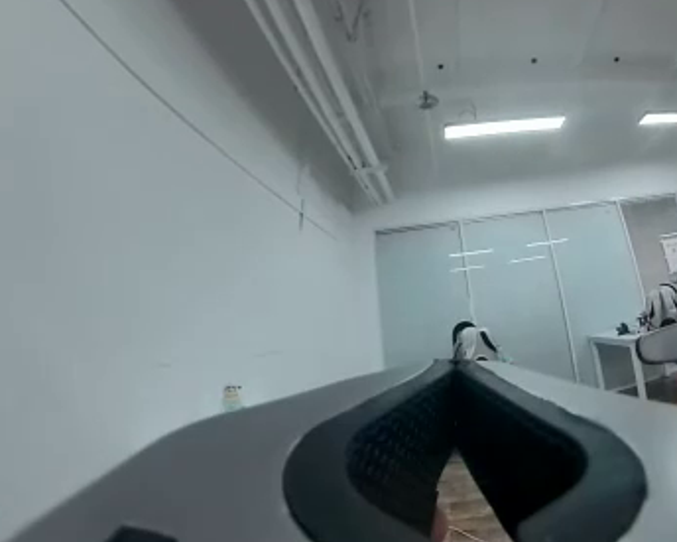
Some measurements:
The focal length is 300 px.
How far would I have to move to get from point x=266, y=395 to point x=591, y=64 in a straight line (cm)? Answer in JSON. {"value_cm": 441}
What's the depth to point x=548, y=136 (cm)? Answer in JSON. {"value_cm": 309}
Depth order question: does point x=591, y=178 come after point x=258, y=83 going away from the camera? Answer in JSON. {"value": true}
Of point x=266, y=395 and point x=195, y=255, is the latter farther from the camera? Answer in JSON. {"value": false}
